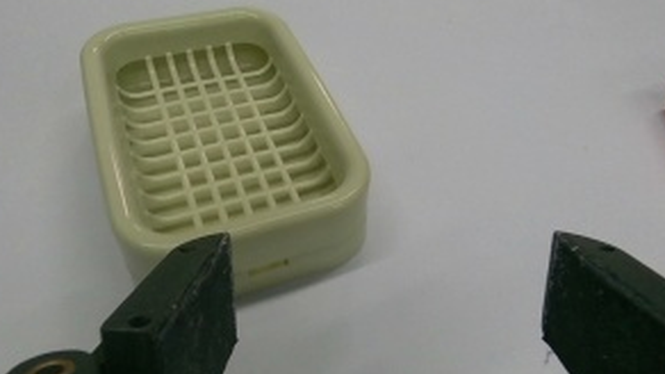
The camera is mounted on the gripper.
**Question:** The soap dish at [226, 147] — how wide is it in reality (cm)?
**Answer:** 8.4 centimeters

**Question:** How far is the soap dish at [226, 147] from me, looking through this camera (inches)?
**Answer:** 7.5 inches

